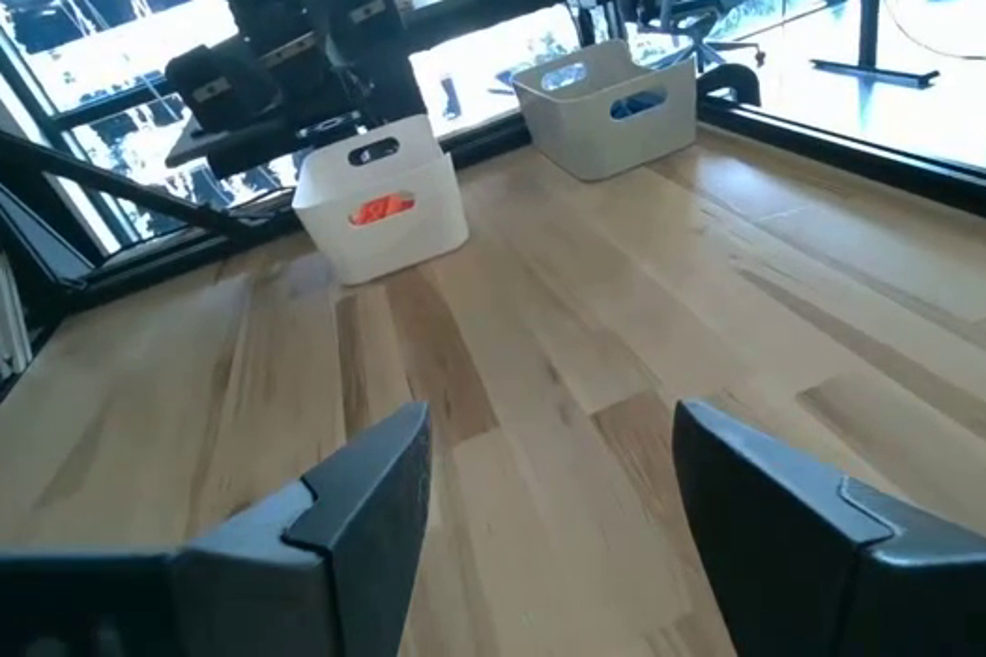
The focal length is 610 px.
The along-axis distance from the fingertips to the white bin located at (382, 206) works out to 40.2 cm.
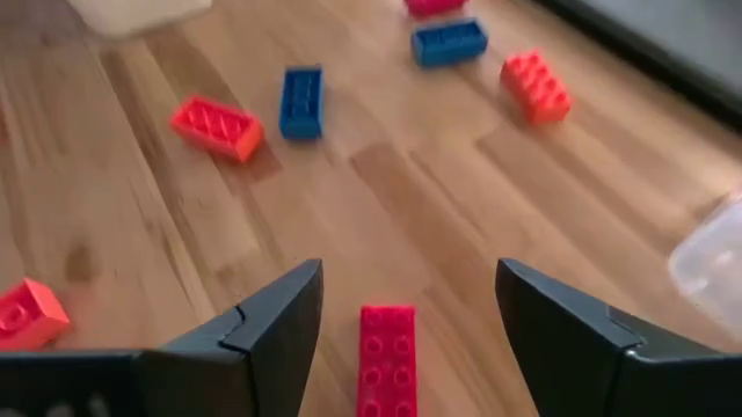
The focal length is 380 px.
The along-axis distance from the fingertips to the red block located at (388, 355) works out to 6.6 cm.
